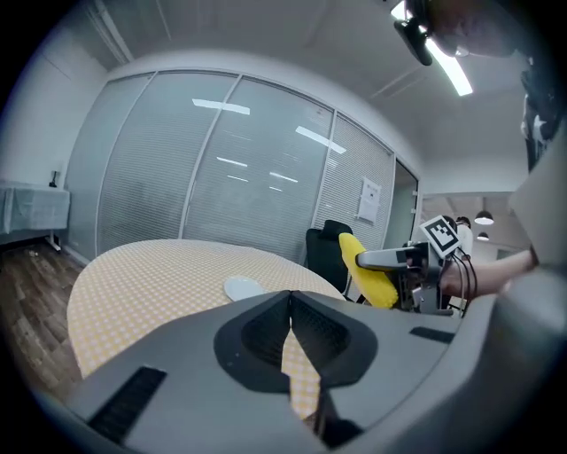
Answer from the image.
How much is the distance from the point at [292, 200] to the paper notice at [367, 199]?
91.7 centimetres.
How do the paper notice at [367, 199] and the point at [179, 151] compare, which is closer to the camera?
The point at [179, 151].
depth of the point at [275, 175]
109.9 centimetres.
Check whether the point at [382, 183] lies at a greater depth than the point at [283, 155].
Yes.
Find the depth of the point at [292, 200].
116.3 centimetres.
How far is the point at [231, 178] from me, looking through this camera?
100.5 centimetres.
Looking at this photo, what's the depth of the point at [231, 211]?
103.0 centimetres.
